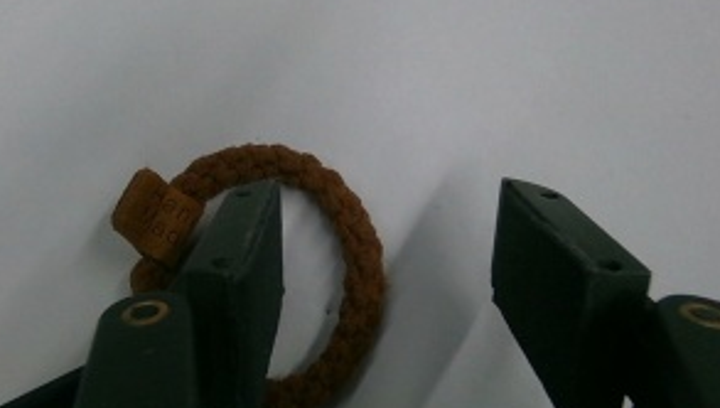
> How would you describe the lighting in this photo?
The lighting is rather dim, with soft shadows falling across the surface.
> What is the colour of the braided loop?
The braided loop is brown.
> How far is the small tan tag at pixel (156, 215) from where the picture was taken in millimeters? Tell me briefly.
Close to 109 millimetres.
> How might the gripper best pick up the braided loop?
It should close its jaws gently around one section of the braided cord and then lift.
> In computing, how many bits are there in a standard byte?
Eight bits
